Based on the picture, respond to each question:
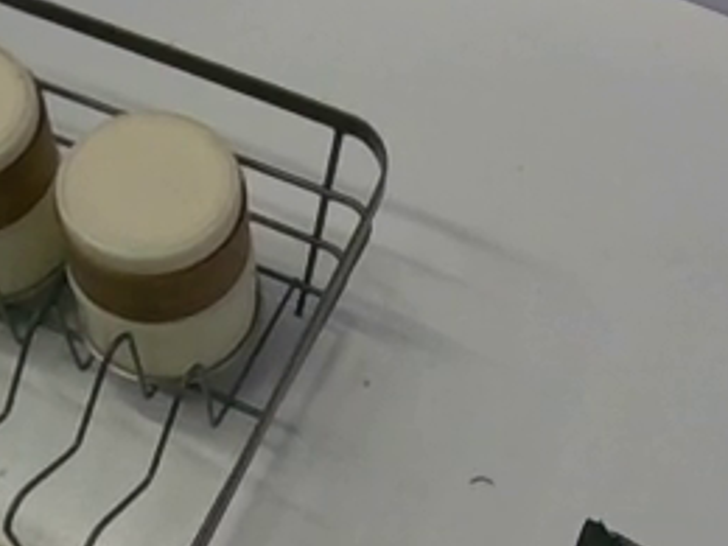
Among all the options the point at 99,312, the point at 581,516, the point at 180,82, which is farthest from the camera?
the point at 180,82

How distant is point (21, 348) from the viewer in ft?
1.532

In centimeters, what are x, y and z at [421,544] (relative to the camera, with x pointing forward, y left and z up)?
(43.0, -2.3, -10.8)

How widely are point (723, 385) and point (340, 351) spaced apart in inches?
6.38

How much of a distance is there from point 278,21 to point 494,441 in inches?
9.66

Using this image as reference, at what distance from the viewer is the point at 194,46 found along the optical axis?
0.560m

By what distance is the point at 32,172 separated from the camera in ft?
1.349

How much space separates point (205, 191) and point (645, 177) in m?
0.233

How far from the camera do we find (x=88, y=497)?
0.435 meters

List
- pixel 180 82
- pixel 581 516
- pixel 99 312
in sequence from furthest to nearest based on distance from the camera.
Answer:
pixel 180 82 → pixel 581 516 → pixel 99 312

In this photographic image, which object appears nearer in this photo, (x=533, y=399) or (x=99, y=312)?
(x=99, y=312)

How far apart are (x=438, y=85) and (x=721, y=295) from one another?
166mm

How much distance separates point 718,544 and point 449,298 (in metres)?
0.151

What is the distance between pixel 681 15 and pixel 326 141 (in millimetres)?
192

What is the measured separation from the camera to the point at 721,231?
51.1cm

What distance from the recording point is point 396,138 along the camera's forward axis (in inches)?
20.98

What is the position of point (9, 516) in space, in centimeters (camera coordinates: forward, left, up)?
(39.6, 13.2, -9.0)

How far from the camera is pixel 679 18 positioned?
57.6 cm

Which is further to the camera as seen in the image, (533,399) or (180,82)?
(180,82)

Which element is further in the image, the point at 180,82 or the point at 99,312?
the point at 180,82

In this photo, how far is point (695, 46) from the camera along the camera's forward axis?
22.32 inches

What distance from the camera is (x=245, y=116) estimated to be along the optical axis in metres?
0.537

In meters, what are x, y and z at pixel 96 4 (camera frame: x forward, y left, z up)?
(0.572, 0.136, 0.135)
